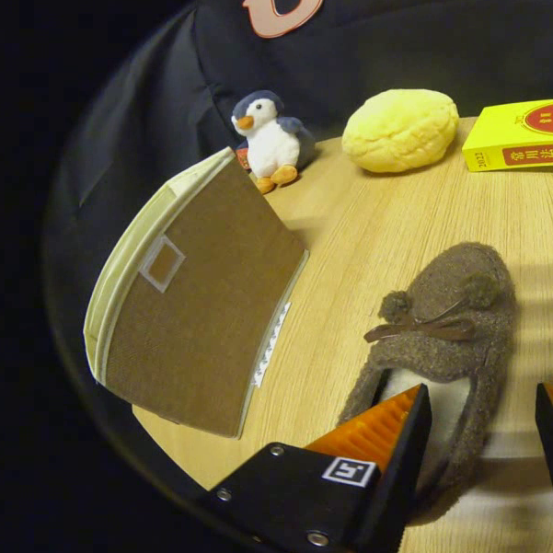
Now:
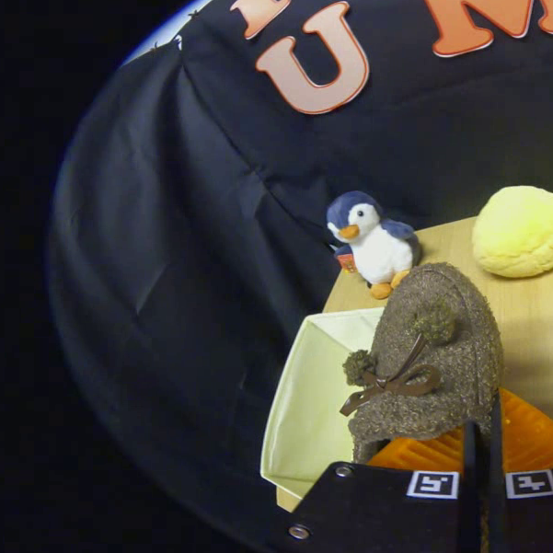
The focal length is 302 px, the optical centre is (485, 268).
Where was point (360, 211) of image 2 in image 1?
[259, 104]
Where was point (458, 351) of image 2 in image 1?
moved
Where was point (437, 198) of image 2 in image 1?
hidden
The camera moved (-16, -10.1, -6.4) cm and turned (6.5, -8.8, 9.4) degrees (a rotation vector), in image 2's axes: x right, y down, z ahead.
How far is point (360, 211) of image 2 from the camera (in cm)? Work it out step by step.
Same point in image 1: (259, 104)
Lens distortion: too large to triangulate
Estimated depth ~ 48.9 cm
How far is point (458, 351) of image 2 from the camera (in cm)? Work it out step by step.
Same point in image 1: it moved, so can't triangulate
Estimated depth ~ 13.0 cm
